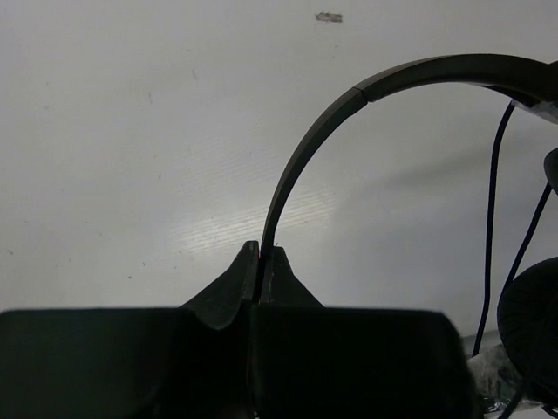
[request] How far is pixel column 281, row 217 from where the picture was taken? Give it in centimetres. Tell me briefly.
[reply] Roughly 39.7 cm from the viewpoint.
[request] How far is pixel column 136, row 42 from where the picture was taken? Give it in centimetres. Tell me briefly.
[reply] Roughly 43.6 cm from the viewpoint.
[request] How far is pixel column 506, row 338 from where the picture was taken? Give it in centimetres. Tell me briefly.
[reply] Roughly 15.0 cm from the viewpoint.
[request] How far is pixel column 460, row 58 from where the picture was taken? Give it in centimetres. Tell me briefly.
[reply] Roughly 10.2 cm from the viewpoint.
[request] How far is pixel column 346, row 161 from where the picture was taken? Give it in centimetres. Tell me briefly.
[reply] Roughly 38.6 cm from the viewpoint.
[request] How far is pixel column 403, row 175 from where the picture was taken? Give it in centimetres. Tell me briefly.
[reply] Roughly 37.5 cm from the viewpoint.
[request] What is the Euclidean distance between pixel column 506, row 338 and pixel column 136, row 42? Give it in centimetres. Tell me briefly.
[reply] That's roughly 48.7 cm.
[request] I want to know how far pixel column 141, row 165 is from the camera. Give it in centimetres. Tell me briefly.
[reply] It's roughly 42.9 cm from the lens.
